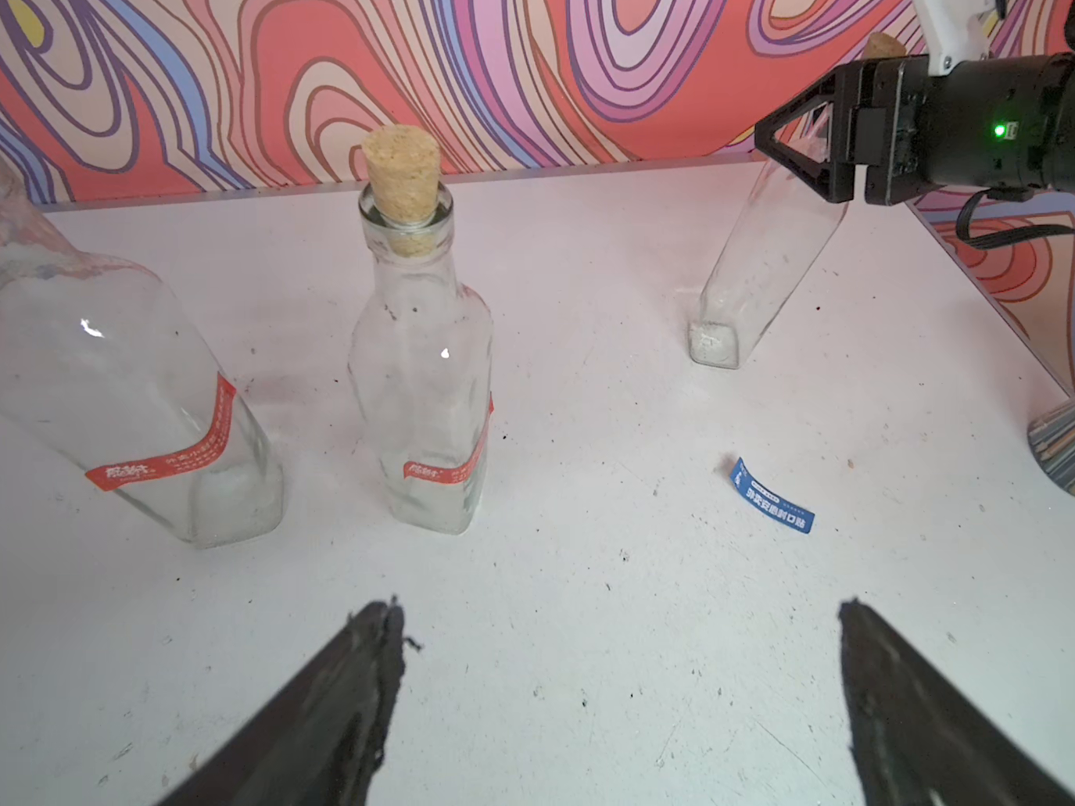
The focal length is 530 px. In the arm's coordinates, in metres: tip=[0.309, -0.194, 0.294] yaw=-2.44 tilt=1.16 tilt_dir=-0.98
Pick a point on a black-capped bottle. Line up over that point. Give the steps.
Black-capped bottle: pixel (101, 377)
Spot straight below the gripper: (496, 737)
Offset right in the image ≈ -0.174 m
Offset up in the image ≈ 0.092 m
Image right, in the arm's axes = (cos(yaw), sin(yaw)) = (cos(-2.44), sin(-2.44)) = (-0.764, -0.645)
Image up, in the arm's axes = (-sin(yaw), cos(yaw)) = (0.645, -0.764)
Move = offset right × image right + offset up × image up = -0.174 × (-0.764, -0.645) + 0.092 × (0.645, -0.764) = (0.192, 0.042) m
Goal = tip + move = (0.309, -0.194) + (0.192, 0.042) = (0.501, -0.152) m
Length of the move = √(0.192² + 0.042²) = 0.197 m
Lined up already (within 0.02 m)? 0.197 ≥ 0.02, so no
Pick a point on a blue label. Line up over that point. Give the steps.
Blue label: pixel (772, 506)
Spot straight below the gripper: (496, 737)
Offset right in the image ≈ 0.202 m
Offset up in the image ≈ 0.146 m
Image right, in the arm's axes = (cos(yaw), sin(yaw)) = (cos(-2.44), sin(-2.44)) = (-0.764, -0.645)
Image up, in the arm's axes = (-sin(yaw), cos(yaw)) = (0.645, -0.764)
Move = offset right × image right + offset up × image up = 0.202 × (-0.764, -0.645) + 0.146 × (0.645, -0.764) = (-0.060, -0.242) m
Goal = tip + move = (0.309, -0.194) + (-0.060, -0.242) = (0.249, -0.436) m
Length of the move = √((-0.060)² + (-0.242)²) = 0.249 m
Lined up already (within 0.02 m)? 0.249 ≥ 0.02, so no
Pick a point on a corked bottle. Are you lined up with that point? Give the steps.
Corked bottle: pixel (422, 363)
Spot straight below the gripper: (496, 737)
Offset right in the image ≈ -0.059 m
Offset up in the image ≈ 0.106 m
Image right, in the arm's axes = (cos(yaw), sin(yaw)) = (cos(-2.44), sin(-2.44)) = (-0.764, -0.645)
Image up, in the arm's axes = (-sin(yaw), cos(yaw)) = (0.645, -0.764)
Move = offset right × image right + offset up × image up = -0.059 × (-0.764, -0.645) + 0.106 × (0.645, -0.764) = (0.113, -0.043) m
Goal = tip + move = (0.309, -0.194) + (0.113, -0.043) = (0.422, -0.237) m
Length of the move = √(0.113² + (-0.043)²) = 0.121 m
Lined up (within 0.02 m)? 0.121 ≥ 0.02, so no
